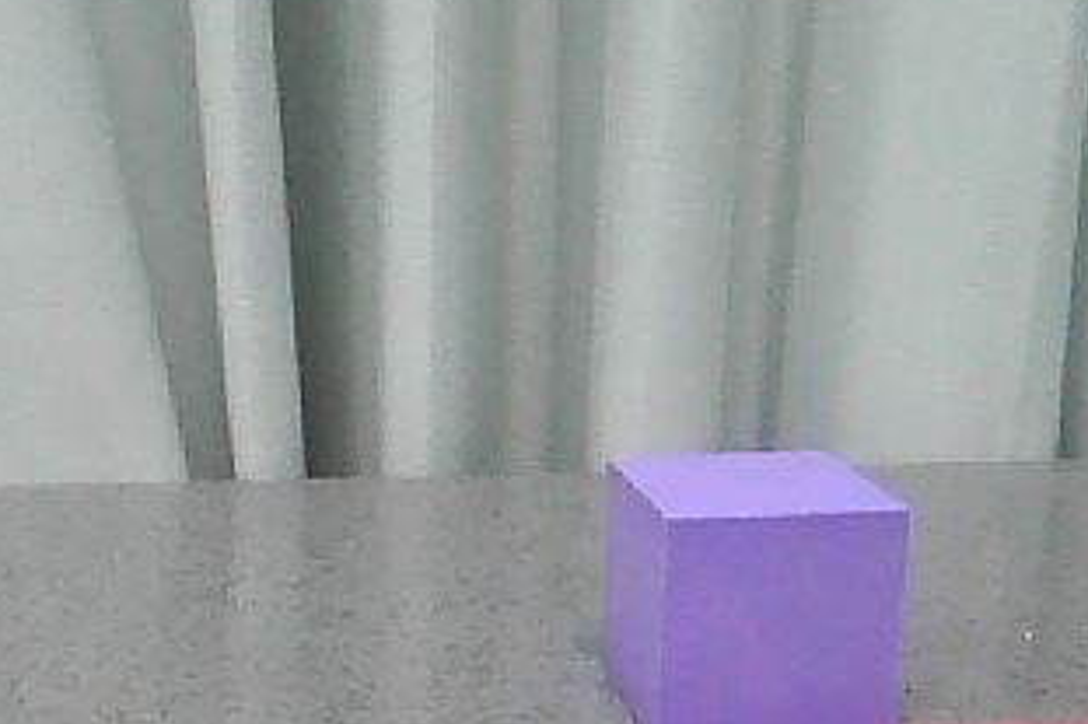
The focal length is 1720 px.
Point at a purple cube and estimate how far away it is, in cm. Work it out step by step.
Pixel: (757, 564)
Opposite edges: (606, 599), (904, 599)
Size in the image = 904 - 606 = 298 px
Real size ≈ 7.7 cm
Depth = focal length * real size / size in the image = 1720 * 7.7 / 298 = 44.4 cm
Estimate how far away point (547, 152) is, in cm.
65.9
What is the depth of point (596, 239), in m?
0.666
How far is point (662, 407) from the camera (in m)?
0.676
